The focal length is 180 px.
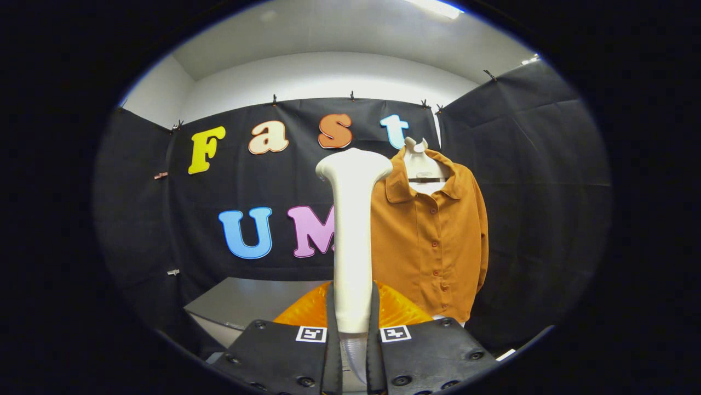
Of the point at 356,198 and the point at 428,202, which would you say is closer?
the point at 356,198

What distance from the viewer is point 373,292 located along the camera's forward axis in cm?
11.4

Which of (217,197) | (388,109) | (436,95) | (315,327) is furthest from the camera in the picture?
(436,95)

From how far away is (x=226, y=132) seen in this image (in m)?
0.759

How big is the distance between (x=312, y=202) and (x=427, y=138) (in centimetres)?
92.6

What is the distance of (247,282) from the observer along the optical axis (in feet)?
1.728

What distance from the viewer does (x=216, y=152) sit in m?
0.743

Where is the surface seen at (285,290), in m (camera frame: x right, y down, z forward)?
(-0.222, 0.314, 0.484)

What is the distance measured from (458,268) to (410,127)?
41.38 inches

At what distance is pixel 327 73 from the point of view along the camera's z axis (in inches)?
39.31

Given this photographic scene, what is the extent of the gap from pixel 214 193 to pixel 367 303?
1004mm

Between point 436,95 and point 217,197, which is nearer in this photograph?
point 217,197

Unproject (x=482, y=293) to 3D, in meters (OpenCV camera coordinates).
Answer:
(0.746, 0.589, 0.717)

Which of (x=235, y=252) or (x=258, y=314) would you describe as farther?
(x=235, y=252)

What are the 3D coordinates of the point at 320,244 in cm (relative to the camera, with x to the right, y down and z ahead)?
(-17.7, 24.1, 91.3)

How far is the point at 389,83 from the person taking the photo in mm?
1110

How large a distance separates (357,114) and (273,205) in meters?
0.796

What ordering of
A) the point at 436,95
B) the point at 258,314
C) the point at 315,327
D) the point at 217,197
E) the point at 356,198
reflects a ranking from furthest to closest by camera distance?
the point at 436,95
the point at 217,197
the point at 258,314
the point at 356,198
the point at 315,327

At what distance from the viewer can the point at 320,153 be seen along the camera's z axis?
940 millimetres

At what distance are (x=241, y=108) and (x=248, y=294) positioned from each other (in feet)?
3.683

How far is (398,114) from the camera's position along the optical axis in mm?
1071

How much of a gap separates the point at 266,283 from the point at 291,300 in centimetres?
16.5

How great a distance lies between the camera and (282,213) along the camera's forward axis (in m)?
0.873
